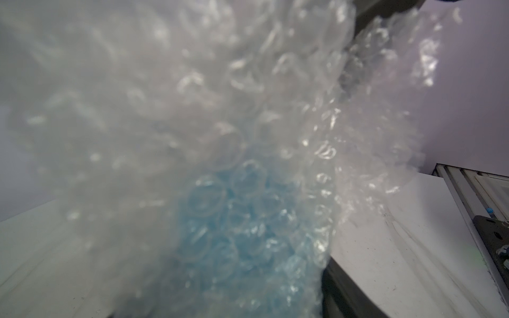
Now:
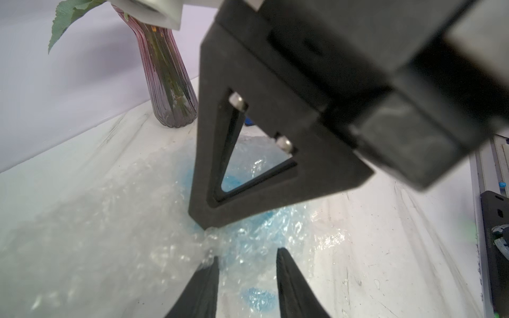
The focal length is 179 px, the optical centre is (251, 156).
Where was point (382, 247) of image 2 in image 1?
[387, 283]
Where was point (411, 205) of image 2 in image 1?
[407, 235]
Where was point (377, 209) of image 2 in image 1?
[372, 242]
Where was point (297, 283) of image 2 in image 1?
on the gripper
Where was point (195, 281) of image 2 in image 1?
on the gripper
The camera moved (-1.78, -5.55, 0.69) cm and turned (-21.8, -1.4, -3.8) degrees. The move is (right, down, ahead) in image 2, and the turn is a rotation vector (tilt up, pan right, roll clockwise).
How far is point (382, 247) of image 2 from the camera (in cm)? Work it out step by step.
Match in image 1: (387, 283)
Lens distortion: small, but non-square pixels can throw off triangulation
Depth: about 25.8 cm
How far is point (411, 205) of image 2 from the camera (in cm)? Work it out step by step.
Match in image 1: (407, 235)
Lens distortion: small
Without the rotation = (407, 235) rotated by (21.8, 1.4, 3.8) degrees = (396, 172)
Disparity in y = 172 - 205 = -33 px
Pixels from centre = 172 - 156 = 16 px
Depth = (focal length * move down - pixels from centre * move ahead) / disparity = (179 * (-5.55) - 16 * 0.69) / (-33) = (-993.45 - 11.04) / (-33) = -1004.49 / (-33) = 30.4 cm
